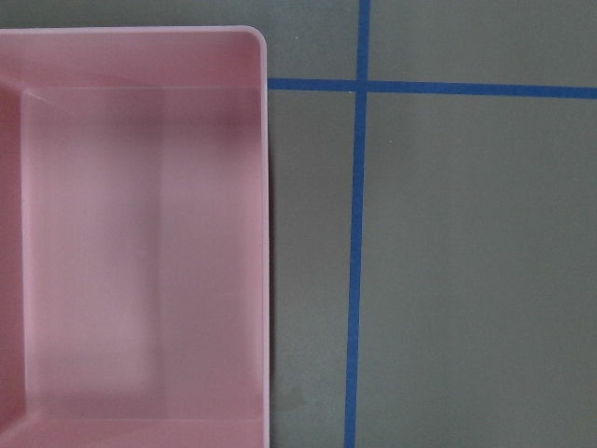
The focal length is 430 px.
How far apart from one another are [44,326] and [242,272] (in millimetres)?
190

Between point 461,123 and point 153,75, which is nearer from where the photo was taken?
point 153,75

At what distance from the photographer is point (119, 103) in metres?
0.39

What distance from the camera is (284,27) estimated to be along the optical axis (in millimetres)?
391

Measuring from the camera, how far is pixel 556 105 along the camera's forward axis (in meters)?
0.39

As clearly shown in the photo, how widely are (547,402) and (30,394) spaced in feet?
1.56

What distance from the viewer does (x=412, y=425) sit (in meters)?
0.40

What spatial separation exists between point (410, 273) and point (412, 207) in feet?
0.20

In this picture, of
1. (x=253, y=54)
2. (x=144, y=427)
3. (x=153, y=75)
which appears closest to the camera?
(x=253, y=54)

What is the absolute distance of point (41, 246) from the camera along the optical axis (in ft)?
1.30

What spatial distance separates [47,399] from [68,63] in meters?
0.30

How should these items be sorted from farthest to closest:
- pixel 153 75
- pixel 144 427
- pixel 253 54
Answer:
pixel 144 427, pixel 153 75, pixel 253 54

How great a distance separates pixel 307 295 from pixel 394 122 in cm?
17.6

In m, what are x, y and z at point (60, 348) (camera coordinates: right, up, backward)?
(-0.221, -0.116, -0.397)

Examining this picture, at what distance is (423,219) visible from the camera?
0.39 m

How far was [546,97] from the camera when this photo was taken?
1.277 feet

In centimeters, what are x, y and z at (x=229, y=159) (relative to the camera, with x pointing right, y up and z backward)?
(-6.3, 5.8, -39.1)

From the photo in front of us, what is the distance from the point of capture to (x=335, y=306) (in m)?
0.40

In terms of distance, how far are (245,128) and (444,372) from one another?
287 mm

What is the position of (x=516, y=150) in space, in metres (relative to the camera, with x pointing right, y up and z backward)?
(0.196, 0.065, -0.390)

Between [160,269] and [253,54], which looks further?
[160,269]

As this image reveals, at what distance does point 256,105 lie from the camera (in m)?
0.39
